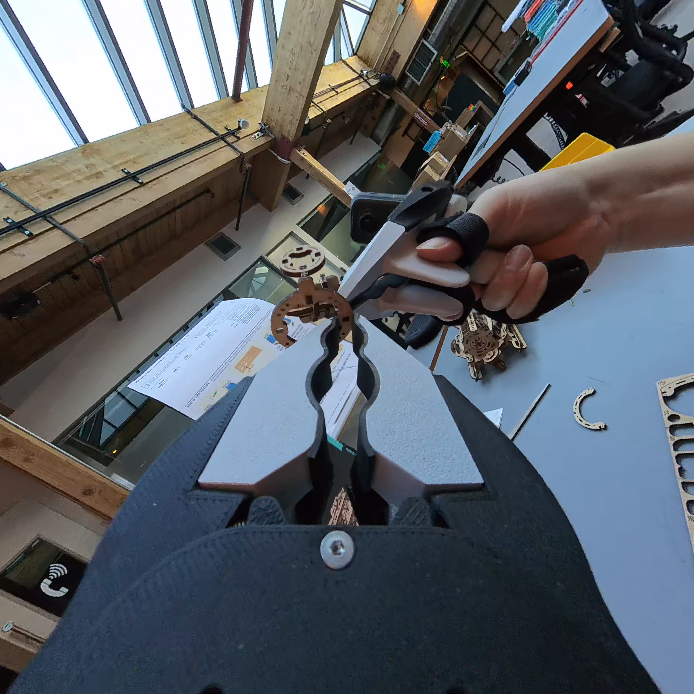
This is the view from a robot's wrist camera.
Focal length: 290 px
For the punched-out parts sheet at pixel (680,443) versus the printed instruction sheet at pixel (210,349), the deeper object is the printed instruction sheet.
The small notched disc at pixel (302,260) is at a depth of 0.14 m.
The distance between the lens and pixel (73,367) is 3.35 m.
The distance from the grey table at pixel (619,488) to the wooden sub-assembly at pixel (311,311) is 0.30 m.
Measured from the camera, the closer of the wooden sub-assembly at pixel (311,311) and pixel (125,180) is the wooden sub-assembly at pixel (311,311).
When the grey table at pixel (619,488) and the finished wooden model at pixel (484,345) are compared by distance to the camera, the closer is the grey table.
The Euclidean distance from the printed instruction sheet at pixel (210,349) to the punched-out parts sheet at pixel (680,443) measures 0.65 m.
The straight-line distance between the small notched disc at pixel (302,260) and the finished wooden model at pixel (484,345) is 0.40 m.
